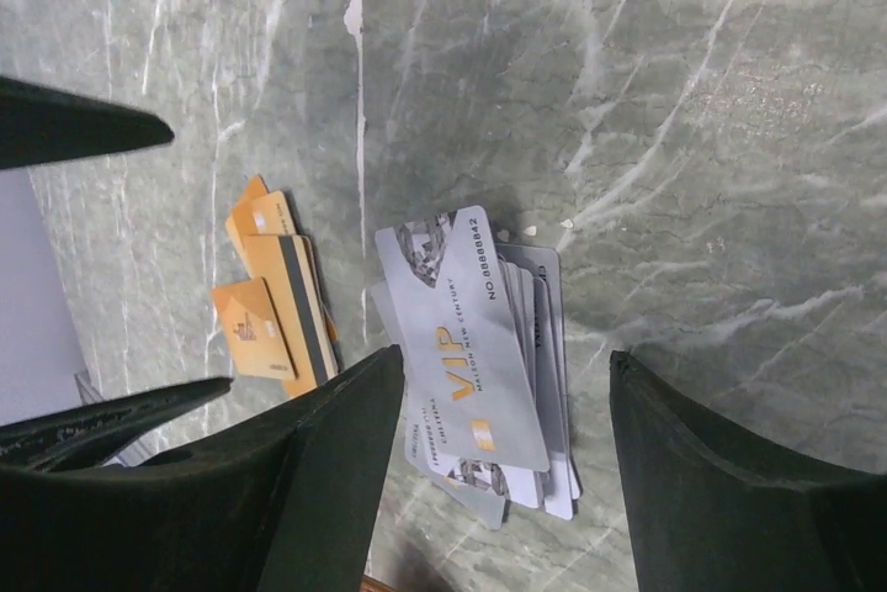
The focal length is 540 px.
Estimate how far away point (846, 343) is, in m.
0.115
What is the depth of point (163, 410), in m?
0.152
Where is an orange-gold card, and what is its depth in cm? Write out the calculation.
Location: (243, 305)
Opposite edges: (237, 284), (268, 376)
Size in pixels = √((268 − 237)² + (376 − 284)²) = 97 px
Real size ≈ 5.3 cm
Depth = focal length × real size / size in pixels = 540 × 5.3 / 97 = 29.5 cm
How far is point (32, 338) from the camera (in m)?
0.581
